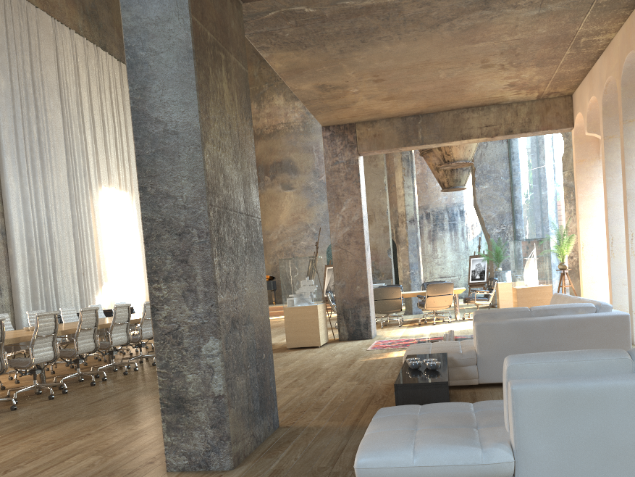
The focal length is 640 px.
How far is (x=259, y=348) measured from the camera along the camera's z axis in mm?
4607

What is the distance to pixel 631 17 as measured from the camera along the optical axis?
753 cm

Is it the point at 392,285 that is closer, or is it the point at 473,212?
the point at 392,285

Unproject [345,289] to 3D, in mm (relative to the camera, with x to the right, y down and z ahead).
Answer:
(511, 923, 11475)

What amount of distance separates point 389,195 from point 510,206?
8.49m

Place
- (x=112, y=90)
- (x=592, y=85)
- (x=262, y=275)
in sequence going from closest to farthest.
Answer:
(x=262, y=275), (x=592, y=85), (x=112, y=90)

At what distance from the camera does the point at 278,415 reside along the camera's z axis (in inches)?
211

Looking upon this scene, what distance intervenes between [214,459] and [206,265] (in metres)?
1.20

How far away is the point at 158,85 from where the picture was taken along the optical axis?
4008mm

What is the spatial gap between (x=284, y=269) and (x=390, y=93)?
3121cm

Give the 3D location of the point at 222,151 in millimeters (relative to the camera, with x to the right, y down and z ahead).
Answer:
(-618, -557, 4279)

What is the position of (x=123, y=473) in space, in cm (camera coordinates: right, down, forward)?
(-124, 149, 395)

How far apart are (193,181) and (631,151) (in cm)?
619

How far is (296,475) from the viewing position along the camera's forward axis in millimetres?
3587

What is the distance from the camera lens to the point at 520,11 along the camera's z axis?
7229 millimetres

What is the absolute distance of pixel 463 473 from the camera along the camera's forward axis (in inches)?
102

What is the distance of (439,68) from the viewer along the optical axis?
8959mm

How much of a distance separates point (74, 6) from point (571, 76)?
49.6 feet

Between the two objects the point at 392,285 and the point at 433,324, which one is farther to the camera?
the point at 392,285

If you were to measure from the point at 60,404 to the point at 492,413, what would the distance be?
540cm

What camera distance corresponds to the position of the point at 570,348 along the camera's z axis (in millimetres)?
5637

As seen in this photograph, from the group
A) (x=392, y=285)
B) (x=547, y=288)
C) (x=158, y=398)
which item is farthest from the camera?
(x=392, y=285)

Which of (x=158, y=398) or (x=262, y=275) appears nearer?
(x=262, y=275)
